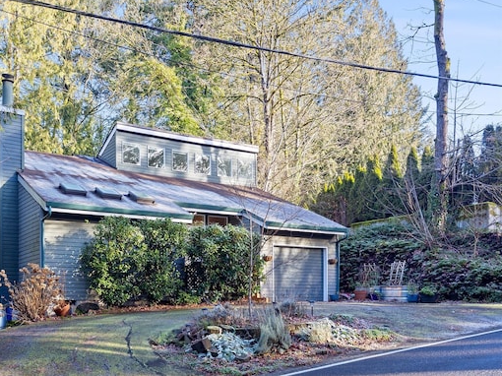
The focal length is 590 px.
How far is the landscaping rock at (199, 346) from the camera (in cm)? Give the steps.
Endpoints: (190, 345), (211, 345)
Actual size ~ 32.4 cm
Apparent size = 211 - 190 = 21 px
Distance from the camera = focal length * actual size / apparent size = 590 * 32.4 / 21 = 910.3 cm
